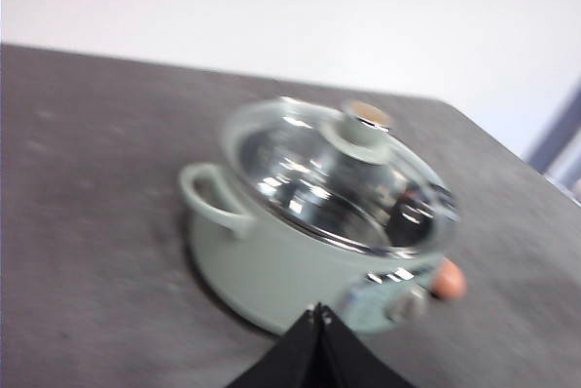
**gap between jaw tips and the pot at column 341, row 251, in cm? Answer in a sentence.**
Right now, the pot is 19.6cm from the gripper tips.

**Tell me the sideways offset of the egg relative to the end effector. Use cm. Answer in a sentence.**
The arm's lateral step to align the jaws with the egg is 15.6cm to the right.

**Where along the depth axis is the egg, counting from the camera, in cm? Answer in a sentence.**
The distance from the camera to the egg comes out to 52.9cm.

